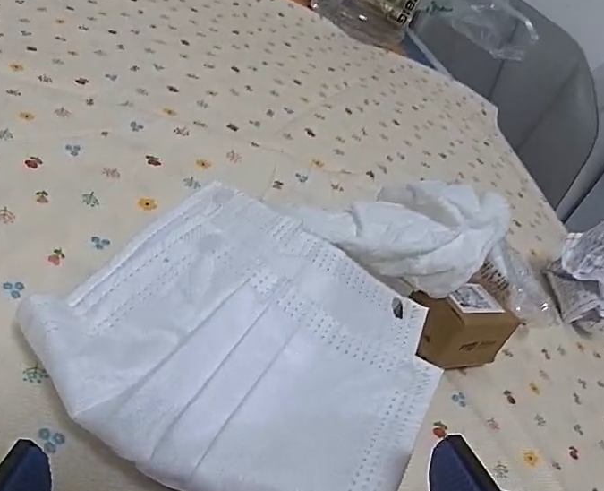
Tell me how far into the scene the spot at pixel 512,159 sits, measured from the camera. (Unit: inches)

21.6

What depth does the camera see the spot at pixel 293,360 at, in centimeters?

14.5

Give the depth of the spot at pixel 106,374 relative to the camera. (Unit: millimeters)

129

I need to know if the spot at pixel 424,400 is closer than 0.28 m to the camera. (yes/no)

yes

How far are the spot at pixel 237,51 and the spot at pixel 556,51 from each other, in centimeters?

90.4

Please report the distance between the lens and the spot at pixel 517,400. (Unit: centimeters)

24.2

